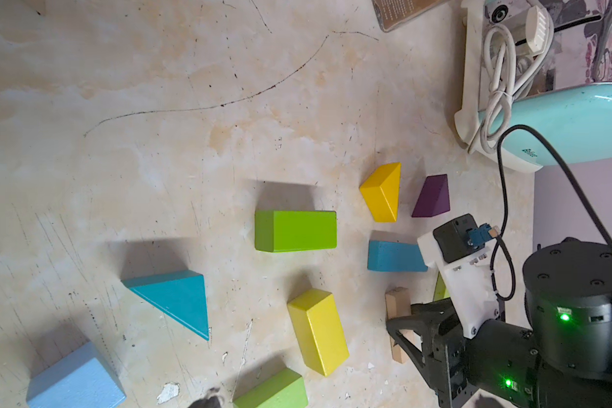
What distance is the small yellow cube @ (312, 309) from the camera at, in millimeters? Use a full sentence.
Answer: From where the picture was taken, the small yellow cube @ (312, 309) is about 261 millimeters away.
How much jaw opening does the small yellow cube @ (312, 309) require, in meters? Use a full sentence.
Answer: The breadth of the small yellow cube @ (312, 309) is about 0.038 meters.
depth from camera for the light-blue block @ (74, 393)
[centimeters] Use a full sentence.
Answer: In camera coordinates, the light-blue block @ (74, 393) has a depth of 16.3 centimeters.
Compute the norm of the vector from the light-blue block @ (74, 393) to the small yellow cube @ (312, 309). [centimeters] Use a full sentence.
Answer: The straight-line distance between the light-blue block @ (74, 393) and the small yellow cube @ (312, 309) is 14.9 centimeters.
